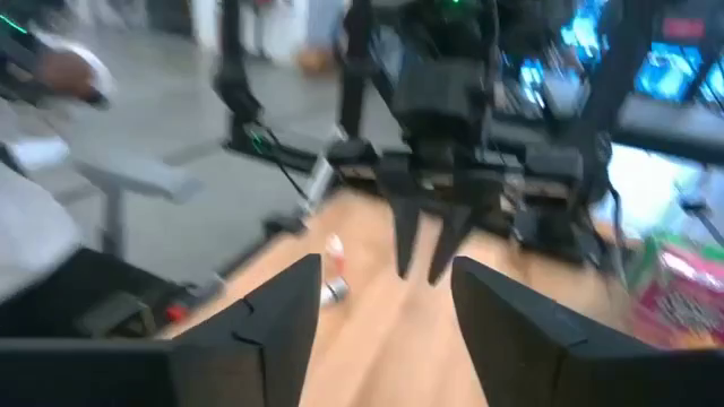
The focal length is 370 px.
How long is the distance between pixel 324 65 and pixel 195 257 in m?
3.739

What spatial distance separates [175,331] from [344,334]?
0.168 metres

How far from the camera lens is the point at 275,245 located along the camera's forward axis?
505 mm

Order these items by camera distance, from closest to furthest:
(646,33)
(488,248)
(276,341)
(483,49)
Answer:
(276,341)
(483,49)
(646,33)
(488,248)

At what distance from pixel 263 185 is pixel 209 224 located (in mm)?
497

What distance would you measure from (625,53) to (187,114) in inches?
132.53

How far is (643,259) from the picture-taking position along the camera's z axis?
0.382 metres

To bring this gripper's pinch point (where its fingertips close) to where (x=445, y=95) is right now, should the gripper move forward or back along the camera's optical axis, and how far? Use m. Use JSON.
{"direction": "forward", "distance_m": 0.119}

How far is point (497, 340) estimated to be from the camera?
7.8cm

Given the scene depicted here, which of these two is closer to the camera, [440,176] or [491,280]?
[491,280]

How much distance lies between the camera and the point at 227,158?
256.6 cm

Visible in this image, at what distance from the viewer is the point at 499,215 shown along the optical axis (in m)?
0.610

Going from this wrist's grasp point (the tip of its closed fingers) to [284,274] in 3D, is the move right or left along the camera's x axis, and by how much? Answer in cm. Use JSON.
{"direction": "left", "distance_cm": 2.9}

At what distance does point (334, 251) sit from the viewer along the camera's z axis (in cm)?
45.8

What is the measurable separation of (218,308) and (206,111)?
329.9 cm

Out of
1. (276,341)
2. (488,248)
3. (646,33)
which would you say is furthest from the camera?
(488,248)

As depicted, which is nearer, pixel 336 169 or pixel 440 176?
pixel 440 176

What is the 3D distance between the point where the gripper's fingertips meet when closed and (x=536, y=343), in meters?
0.050

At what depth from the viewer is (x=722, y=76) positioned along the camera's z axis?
87.6 cm

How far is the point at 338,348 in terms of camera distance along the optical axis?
37.0 centimetres

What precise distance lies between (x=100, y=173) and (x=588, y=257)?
92.3cm

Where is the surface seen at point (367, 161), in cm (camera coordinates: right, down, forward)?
(0.7, -3.6, 29.7)

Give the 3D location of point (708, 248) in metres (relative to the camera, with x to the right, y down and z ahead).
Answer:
(0.365, 0.044, 0.380)

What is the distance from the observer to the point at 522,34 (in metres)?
0.282

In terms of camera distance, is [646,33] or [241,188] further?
[241,188]

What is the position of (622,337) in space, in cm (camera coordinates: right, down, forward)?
(4.4, 2.2, 6.1)

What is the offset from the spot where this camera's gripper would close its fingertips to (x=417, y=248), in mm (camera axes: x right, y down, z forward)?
(76, 44, 432)
